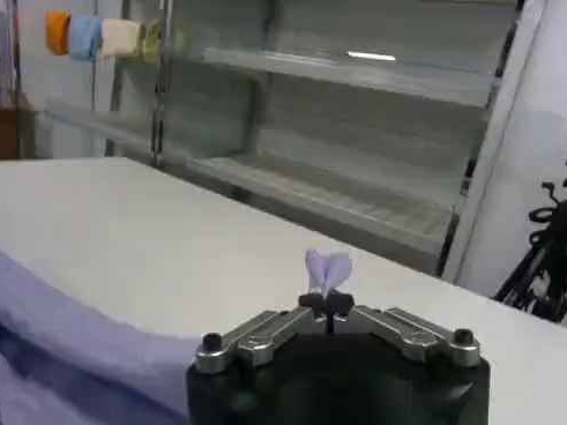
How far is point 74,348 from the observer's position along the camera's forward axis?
27.4 cm

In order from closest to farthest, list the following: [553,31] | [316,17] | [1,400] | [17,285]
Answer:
[1,400] < [17,285] < [553,31] < [316,17]

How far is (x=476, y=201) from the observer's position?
1154mm

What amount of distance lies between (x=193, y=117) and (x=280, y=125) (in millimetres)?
366

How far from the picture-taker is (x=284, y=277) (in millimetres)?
487

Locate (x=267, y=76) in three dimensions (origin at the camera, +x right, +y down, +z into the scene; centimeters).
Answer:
(-6.1, -53.9, 154.2)

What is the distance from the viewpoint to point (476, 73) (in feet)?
3.76

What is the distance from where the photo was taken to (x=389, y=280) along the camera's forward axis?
52.3cm

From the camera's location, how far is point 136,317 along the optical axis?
0.37 meters

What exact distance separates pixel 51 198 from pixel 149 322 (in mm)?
388

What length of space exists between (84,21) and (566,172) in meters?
1.82

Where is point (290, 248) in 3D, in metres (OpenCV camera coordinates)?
(0.012, 0.055, 0.578)

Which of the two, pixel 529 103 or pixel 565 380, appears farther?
pixel 529 103

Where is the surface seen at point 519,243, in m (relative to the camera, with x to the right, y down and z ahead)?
(0.734, 0.095, 1.126)

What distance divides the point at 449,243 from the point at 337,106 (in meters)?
0.78

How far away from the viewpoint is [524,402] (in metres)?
0.32

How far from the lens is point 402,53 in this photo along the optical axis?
126.6 centimetres

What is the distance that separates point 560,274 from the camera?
2.555 ft

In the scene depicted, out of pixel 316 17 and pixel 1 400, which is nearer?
pixel 1 400

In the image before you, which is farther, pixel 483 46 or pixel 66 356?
pixel 483 46

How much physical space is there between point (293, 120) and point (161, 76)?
52.1cm

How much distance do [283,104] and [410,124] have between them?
525mm

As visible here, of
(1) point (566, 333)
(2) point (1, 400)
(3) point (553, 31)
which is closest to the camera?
(2) point (1, 400)
